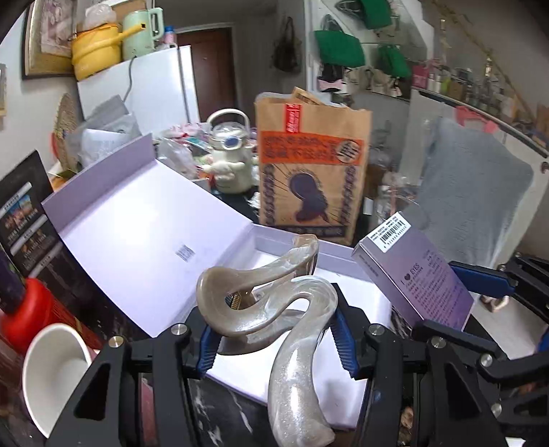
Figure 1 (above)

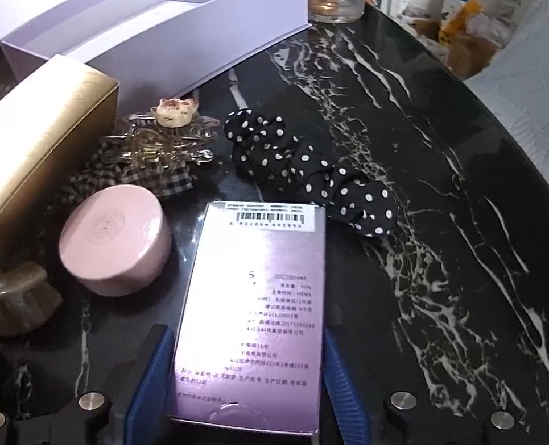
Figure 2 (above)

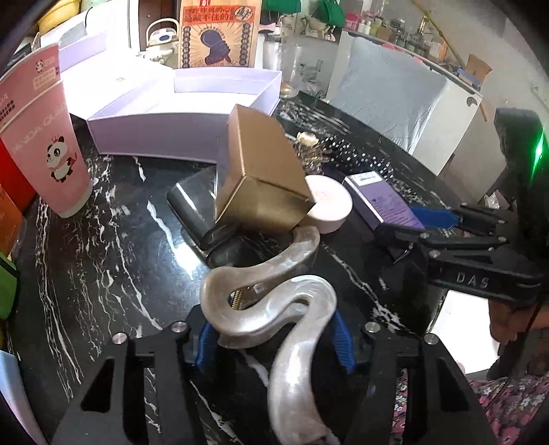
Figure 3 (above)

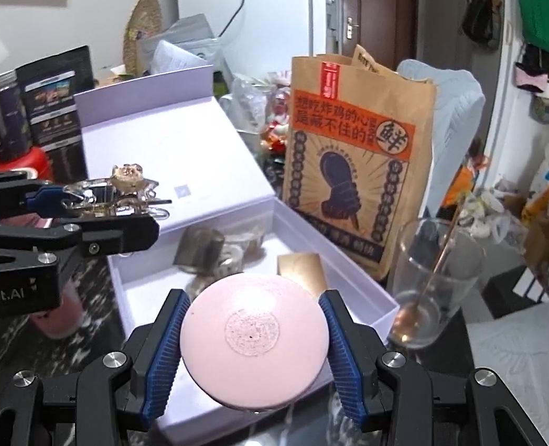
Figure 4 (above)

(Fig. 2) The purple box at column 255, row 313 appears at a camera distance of 0.118 m.
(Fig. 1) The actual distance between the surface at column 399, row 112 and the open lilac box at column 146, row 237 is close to 2.247 m.
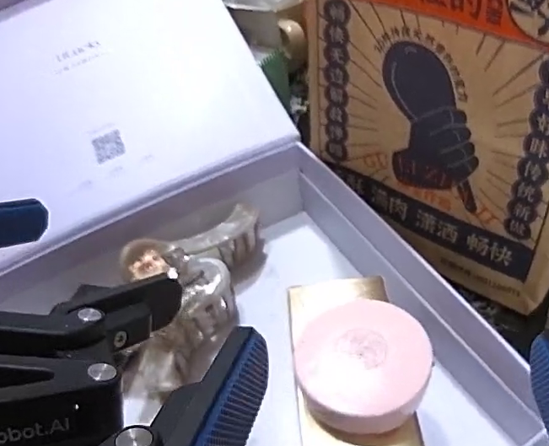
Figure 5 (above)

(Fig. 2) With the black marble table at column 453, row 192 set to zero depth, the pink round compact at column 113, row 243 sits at -0.039 m.
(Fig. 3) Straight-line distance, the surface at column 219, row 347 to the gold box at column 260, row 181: 0.099 m.
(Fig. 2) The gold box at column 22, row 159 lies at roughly 0.116 m from the camera.
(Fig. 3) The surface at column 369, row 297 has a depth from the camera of 0.140 m.
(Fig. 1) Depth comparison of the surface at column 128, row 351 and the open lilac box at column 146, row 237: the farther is the open lilac box at column 146, row 237.
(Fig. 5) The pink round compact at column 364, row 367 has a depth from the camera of 0.174 m.
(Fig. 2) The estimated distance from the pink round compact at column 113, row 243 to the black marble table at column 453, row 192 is 0.168 m.
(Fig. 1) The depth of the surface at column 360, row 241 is 0.120 m.
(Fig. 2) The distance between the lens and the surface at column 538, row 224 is 0.157 m.
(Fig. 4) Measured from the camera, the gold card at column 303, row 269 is 0.309 m away.
